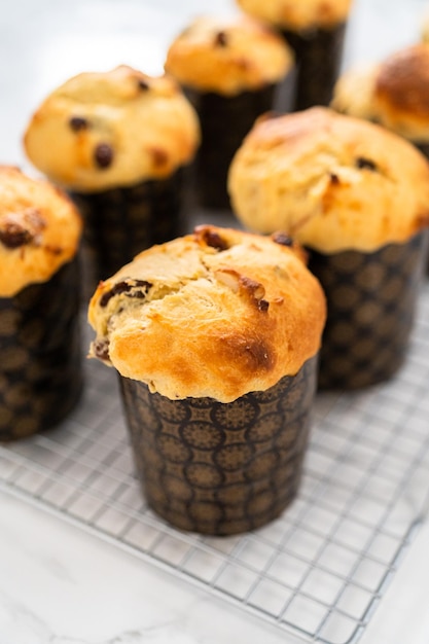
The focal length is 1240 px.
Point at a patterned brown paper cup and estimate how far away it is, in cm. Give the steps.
Position in the image: (221, 453)
Edges: (137, 467), (308, 434)
Span in the image = √((308 − 137)² + (467 − 434)²) = 174 px
Physical span ≈ 6.5 cm
Depth = focal length × physical span / span in the image = 1240 × 6.5 / 174 = 46.3 cm
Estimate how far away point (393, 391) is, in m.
0.552
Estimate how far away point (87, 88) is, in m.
0.547
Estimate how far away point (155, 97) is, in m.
0.555
